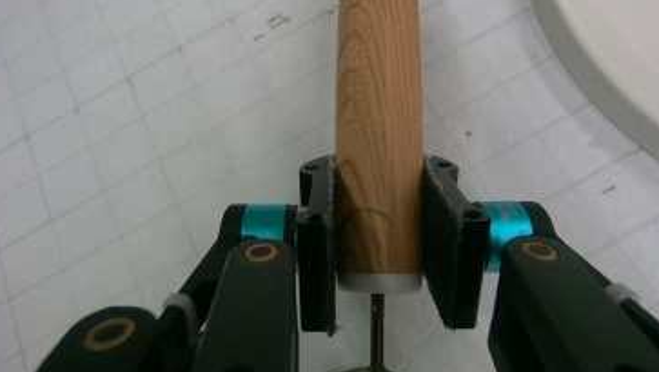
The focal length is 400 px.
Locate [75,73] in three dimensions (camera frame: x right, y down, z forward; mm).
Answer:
(-106, -47, 163)

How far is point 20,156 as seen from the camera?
6.26 inches

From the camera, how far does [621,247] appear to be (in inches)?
4.51

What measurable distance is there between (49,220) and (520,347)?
16.3cm

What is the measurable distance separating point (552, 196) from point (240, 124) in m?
0.107

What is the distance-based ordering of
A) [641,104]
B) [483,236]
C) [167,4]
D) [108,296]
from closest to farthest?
1. [483,236]
2. [641,104]
3. [108,296]
4. [167,4]

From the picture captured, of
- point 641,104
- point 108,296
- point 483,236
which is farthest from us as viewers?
point 108,296

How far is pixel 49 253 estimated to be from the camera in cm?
14.8

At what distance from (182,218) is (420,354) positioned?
0.091m

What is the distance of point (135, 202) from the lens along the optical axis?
14.6 centimetres

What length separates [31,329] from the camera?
143mm

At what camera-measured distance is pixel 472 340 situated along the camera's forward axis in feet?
0.383

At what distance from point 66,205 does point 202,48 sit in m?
0.080

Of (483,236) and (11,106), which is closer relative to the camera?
(483,236)

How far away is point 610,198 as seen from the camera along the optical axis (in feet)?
0.386

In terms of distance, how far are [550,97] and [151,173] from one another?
142 mm

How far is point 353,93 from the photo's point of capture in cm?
8.2

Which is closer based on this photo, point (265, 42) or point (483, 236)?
point (483, 236)

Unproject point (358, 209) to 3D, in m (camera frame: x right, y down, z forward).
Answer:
(0.006, 0.005, 0.077)

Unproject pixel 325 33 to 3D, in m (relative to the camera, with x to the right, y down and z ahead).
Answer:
(-0.001, -0.057, 0.146)

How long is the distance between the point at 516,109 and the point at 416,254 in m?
0.077

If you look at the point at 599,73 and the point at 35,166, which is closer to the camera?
the point at 599,73

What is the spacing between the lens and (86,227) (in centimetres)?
14.7
